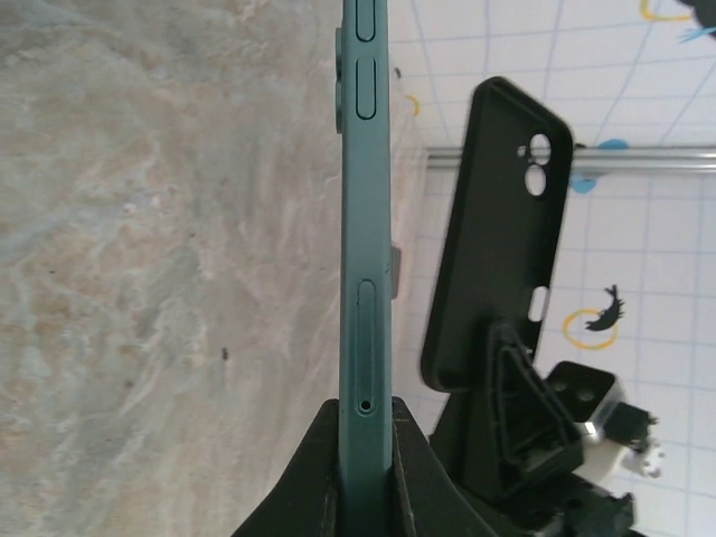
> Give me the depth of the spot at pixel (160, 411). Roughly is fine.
~23 centimeters
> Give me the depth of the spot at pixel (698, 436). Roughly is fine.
~65 centimeters
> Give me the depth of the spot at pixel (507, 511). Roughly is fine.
~19 centimeters
